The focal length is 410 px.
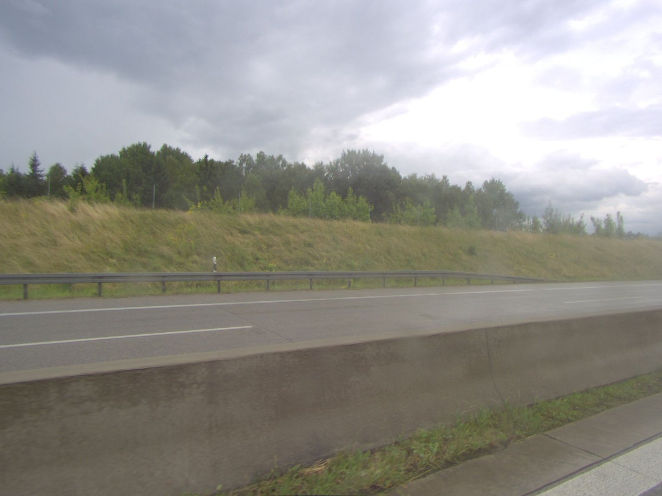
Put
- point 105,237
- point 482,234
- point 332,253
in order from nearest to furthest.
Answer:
point 105,237, point 332,253, point 482,234

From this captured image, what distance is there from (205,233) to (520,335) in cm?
1917

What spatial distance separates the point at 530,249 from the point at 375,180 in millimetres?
37549

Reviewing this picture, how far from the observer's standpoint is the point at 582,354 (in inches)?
188

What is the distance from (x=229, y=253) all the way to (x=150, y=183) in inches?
1853

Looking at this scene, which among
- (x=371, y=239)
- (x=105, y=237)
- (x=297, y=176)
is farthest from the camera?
(x=297, y=176)

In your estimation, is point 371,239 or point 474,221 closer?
point 371,239

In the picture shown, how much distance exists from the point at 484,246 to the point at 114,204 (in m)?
26.5

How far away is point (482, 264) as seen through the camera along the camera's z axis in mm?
29686

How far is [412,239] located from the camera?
2948cm

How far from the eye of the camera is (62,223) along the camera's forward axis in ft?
59.8

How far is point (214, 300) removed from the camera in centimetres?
1187

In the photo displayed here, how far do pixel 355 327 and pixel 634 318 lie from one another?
4.66 metres

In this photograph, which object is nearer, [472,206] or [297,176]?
[472,206]

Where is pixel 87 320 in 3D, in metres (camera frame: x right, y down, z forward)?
(-5.04, 1.45, 8.24)

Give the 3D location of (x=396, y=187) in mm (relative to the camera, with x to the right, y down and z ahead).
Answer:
(11273, -10103, 70916)

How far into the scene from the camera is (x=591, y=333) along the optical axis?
5.02 metres

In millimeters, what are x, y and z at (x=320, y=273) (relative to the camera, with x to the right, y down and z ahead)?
(-479, 1071, 17485)

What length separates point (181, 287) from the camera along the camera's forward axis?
577 inches

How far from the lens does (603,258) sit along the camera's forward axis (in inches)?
1586

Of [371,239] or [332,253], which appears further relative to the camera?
[371,239]

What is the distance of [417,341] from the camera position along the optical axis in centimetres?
349

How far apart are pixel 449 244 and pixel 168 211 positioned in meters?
19.8
